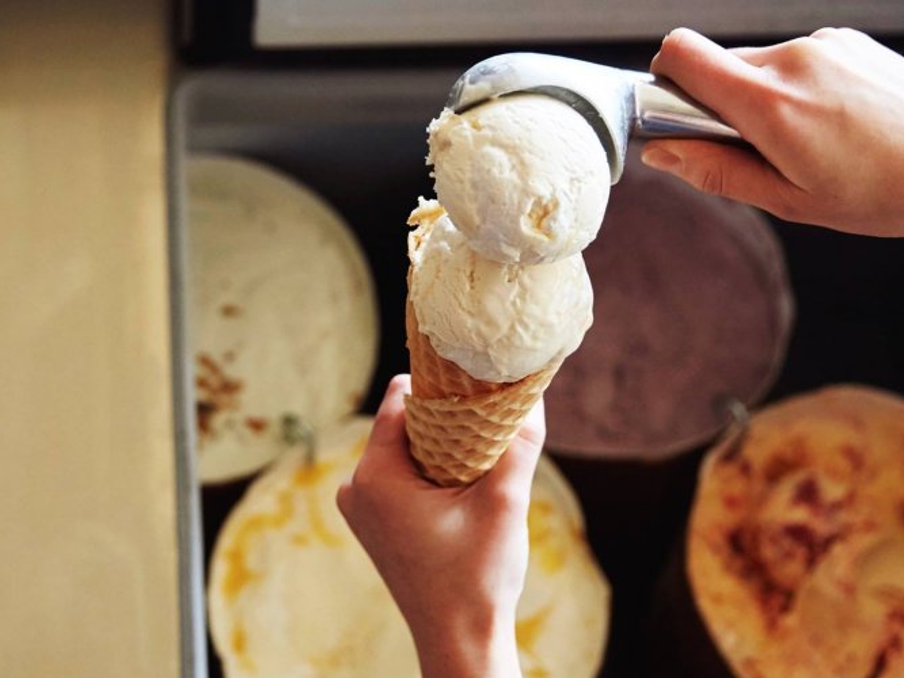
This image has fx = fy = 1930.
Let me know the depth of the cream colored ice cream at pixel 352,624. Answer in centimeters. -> 104.7 centimeters
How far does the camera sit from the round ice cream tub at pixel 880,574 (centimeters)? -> 110.6 centimeters
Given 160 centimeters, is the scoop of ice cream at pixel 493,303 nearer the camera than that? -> yes
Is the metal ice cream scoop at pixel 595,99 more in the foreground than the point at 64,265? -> yes
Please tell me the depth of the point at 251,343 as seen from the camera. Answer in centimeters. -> 110.8 centimeters
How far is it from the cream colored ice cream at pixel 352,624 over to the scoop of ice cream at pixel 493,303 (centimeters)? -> 39.6 centimeters
